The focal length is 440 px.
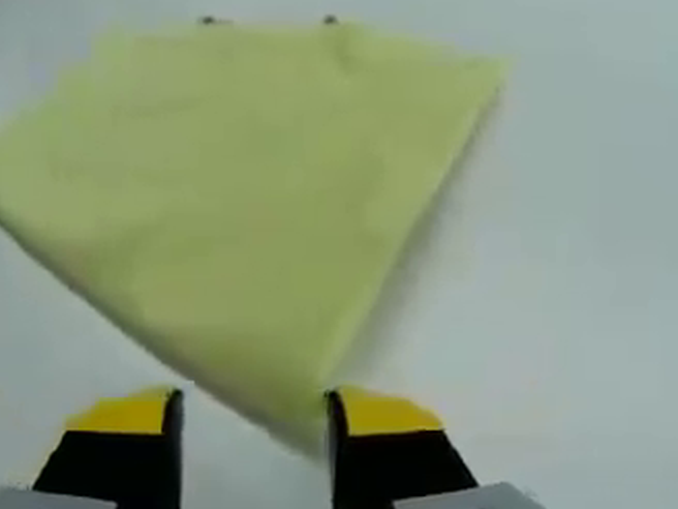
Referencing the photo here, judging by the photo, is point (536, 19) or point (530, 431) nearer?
point (530, 431)

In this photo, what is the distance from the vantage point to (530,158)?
182 mm

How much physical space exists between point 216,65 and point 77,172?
11.6 centimetres

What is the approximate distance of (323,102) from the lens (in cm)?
21.5

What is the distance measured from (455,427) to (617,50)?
0.240 metres

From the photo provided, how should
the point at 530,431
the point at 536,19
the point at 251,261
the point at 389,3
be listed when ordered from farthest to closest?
1. the point at 389,3
2. the point at 536,19
3. the point at 251,261
4. the point at 530,431

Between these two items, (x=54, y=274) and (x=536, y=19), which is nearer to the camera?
(x=54, y=274)

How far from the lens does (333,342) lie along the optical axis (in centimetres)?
13.3

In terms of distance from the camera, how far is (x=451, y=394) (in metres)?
0.135

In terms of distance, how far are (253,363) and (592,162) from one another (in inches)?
6.53

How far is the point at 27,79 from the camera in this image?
0.364m

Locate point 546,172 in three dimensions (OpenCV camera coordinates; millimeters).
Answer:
(93, -32, 176)

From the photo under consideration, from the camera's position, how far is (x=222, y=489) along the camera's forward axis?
0.127 m

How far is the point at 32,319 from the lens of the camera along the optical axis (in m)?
0.178

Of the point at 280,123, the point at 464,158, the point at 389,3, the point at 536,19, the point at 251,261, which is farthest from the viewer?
the point at 389,3

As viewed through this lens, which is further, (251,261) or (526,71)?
(526,71)

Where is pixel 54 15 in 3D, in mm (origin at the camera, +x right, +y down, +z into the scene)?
(-435, -372, 507)

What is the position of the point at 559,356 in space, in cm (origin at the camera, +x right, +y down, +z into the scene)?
(7.6, 3.6, 13.4)

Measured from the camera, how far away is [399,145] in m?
0.183

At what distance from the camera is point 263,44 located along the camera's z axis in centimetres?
27.0

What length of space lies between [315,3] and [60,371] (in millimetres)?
312

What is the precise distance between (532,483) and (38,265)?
24.5 centimetres

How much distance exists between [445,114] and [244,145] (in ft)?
0.319
